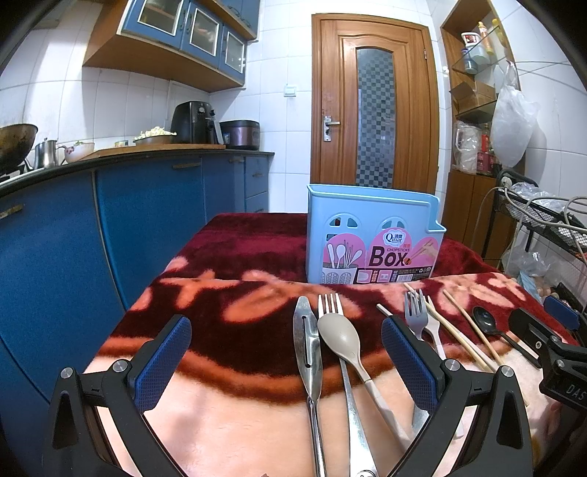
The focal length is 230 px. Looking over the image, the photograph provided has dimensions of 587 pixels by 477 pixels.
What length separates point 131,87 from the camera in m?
0.715

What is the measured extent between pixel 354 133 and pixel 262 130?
0.625m

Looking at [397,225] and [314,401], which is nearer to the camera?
[314,401]

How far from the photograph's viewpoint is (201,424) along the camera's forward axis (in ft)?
0.340

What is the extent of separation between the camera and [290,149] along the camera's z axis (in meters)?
1.430

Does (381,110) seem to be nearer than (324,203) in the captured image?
No

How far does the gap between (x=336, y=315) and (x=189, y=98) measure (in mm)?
1639

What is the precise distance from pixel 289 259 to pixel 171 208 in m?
0.529

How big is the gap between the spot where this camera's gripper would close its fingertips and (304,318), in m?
0.075

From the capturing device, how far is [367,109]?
1.198m

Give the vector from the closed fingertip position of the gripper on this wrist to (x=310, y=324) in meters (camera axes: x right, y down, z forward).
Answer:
(0.019, 0.030, 0.060)

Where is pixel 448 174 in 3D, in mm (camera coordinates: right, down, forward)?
(995, -477, 1097)

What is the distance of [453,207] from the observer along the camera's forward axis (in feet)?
3.384

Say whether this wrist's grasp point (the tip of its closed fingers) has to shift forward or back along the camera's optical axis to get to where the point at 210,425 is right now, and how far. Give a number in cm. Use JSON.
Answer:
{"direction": "back", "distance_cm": 2.6}

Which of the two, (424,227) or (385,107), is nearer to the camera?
(424,227)

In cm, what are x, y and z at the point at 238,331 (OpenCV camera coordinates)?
(-4.5, 7.1, 18.9)

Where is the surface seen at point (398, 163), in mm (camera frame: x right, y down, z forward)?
(716, -573, 1277)

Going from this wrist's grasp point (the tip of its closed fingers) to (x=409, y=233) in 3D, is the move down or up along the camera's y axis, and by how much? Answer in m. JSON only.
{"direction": "up", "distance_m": 0.056}

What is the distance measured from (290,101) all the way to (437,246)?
4.758 ft

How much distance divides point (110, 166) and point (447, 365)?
653 millimetres

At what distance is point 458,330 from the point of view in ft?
0.569

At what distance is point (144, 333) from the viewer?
0.172 metres

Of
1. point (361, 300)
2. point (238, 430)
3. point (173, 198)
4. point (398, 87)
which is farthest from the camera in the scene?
point (398, 87)

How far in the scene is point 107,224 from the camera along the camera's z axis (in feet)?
1.408

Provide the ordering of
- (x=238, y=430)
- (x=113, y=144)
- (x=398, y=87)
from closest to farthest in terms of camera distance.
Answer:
(x=238, y=430) → (x=113, y=144) → (x=398, y=87)

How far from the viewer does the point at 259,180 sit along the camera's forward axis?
1.371m

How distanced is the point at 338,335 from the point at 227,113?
5.631ft
